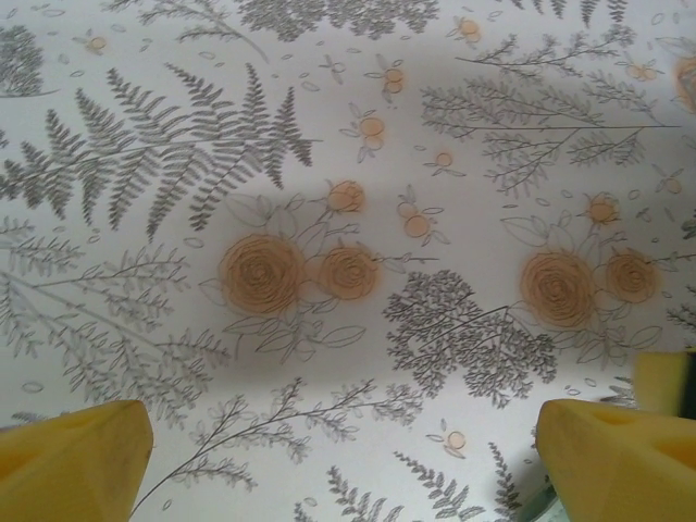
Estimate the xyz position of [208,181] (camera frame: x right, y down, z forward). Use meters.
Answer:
(-0.072, -0.041, 0.212)

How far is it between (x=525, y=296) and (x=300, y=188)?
0.125 meters

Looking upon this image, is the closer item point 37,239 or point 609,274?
point 37,239

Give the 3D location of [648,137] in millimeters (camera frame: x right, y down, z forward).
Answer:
(173, -72, 244)

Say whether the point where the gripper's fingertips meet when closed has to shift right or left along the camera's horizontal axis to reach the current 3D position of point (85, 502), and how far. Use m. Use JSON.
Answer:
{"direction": "left", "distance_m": 0.048}

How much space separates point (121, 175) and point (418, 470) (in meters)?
0.197

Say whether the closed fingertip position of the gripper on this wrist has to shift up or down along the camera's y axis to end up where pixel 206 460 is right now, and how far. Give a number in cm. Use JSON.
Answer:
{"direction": "down", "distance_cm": 4.9}

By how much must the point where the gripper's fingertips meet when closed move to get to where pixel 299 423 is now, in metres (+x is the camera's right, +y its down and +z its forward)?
(-0.025, 0.036, 0.090)

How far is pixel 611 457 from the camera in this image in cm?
7.8

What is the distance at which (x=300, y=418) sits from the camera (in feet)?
0.606

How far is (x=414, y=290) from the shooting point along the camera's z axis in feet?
0.675

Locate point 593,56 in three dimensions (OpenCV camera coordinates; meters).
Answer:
(0.149, -0.127, 0.258)

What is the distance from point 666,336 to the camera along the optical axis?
210 mm

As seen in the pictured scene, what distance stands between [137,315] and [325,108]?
142mm

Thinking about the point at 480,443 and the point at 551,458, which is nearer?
the point at 551,458

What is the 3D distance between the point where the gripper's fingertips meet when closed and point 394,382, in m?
0.102

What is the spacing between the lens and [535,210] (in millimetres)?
224

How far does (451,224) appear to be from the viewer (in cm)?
21.7

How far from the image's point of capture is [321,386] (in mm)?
189

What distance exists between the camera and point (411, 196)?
0.220m

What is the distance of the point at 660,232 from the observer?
0.746 ft

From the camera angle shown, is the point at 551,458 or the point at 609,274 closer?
the point at 551,458

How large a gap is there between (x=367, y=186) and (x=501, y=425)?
0.431ft

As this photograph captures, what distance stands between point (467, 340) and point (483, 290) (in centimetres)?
2.6

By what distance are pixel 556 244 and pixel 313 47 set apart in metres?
0.173

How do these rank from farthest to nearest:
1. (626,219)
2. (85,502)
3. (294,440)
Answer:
(626,219), (294,440), (85,502)

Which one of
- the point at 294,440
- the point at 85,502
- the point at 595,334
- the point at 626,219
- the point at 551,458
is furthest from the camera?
the point at 626,219
